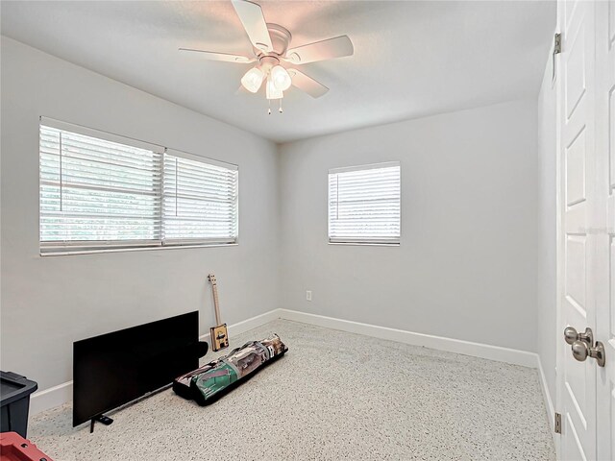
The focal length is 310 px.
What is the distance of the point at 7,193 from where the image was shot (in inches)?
80.4

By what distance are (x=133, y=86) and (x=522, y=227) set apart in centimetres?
376

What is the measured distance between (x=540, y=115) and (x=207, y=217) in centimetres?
335

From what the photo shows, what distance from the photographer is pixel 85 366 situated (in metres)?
2.00

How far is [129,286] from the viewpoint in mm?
2723

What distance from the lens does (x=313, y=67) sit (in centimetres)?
237

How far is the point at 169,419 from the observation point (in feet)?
6.97

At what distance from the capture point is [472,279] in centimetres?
319

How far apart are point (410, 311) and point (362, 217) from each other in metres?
1.23

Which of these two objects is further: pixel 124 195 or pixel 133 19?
pixel 124 195

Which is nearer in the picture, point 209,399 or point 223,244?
point 209,399

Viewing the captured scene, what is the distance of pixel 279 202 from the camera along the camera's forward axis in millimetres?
4543

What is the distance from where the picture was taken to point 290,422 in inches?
82.3

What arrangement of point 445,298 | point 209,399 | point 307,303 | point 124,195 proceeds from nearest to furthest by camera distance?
point 209,399
point 124,195
point 445,298
point 307,303

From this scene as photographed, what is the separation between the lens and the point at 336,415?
2160mm

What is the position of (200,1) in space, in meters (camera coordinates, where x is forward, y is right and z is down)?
(1.68, -0.58, -1.24)

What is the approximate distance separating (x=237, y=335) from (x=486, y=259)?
2.88m

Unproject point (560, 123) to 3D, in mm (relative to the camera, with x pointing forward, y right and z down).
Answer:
(1409, 1142, -483)

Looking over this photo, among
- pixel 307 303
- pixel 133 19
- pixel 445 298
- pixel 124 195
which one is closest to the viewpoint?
pixel 133 19

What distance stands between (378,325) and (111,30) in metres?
3.63

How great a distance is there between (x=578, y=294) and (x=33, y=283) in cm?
306

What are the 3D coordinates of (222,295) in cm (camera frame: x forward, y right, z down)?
(365, -99, 76)

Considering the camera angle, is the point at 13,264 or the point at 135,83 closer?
the point at 13,264
